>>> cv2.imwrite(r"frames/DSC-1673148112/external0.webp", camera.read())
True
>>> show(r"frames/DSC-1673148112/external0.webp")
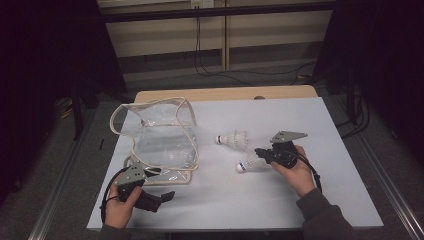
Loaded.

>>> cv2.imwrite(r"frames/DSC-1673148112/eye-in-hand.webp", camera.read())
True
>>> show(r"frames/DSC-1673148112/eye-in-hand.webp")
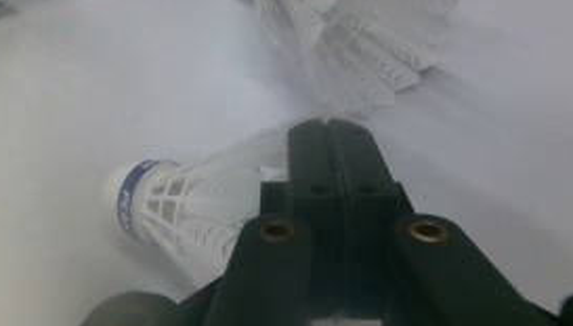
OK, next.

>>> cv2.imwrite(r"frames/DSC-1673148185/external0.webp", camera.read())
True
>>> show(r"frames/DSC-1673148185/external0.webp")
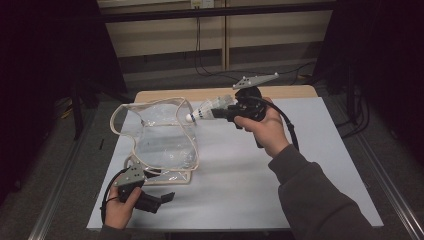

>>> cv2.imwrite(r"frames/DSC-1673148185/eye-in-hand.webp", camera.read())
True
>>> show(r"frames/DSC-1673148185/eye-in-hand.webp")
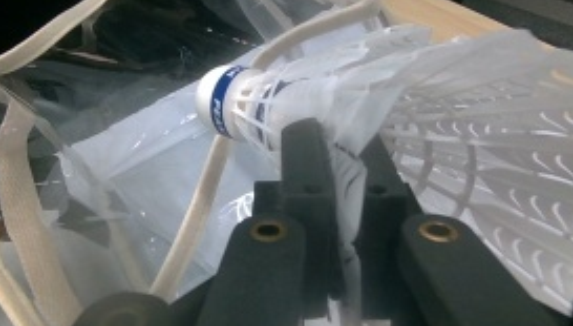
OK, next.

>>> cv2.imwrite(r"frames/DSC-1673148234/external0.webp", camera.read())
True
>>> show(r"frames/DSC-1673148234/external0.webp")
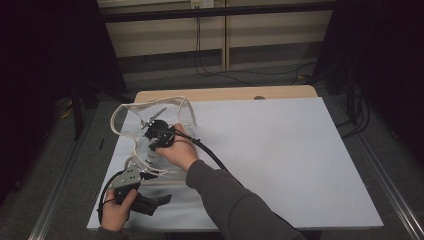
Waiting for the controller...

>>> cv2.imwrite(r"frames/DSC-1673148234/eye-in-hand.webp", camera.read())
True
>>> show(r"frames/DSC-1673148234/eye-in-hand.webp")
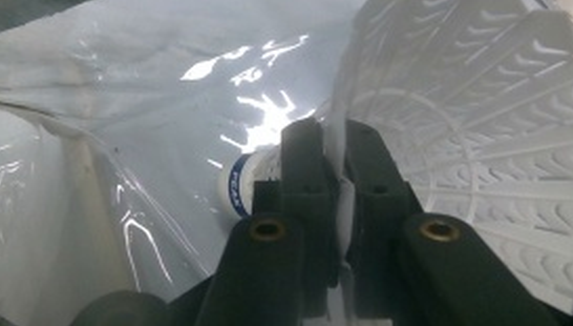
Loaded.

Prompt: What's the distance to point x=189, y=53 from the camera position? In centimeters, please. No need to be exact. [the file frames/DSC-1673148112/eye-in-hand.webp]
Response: approximately 20 centimetres

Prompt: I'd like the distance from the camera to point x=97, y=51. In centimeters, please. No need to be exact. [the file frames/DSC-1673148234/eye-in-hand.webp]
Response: approximately 22 centimetres

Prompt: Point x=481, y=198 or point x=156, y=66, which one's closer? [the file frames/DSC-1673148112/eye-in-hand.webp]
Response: point x=481, y=198

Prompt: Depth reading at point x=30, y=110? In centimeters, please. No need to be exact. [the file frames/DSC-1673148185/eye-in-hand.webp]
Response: approximately 29 centimetres

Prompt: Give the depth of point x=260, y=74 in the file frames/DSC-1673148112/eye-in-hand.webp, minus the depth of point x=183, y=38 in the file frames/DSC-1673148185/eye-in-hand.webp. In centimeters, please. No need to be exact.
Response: -19 centimetres

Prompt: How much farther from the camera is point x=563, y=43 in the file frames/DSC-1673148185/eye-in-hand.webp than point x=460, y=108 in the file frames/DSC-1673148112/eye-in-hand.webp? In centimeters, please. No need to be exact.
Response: 130 centimetres

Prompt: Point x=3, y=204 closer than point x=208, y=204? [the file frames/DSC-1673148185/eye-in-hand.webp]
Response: no

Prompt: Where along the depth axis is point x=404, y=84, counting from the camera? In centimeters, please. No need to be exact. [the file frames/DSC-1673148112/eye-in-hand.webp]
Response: approximately 18 centimetres

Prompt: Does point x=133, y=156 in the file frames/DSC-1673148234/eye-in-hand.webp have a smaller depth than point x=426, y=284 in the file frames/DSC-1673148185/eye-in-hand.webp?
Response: no

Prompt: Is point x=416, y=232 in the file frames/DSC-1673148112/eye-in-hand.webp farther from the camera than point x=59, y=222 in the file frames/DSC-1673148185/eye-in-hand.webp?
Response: no

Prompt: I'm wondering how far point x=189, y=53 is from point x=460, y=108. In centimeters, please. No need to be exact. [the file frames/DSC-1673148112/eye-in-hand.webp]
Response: approximately 12 centimetres

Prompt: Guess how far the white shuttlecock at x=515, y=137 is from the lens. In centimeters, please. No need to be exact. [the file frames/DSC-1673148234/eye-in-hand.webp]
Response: approximately 16 centimetres

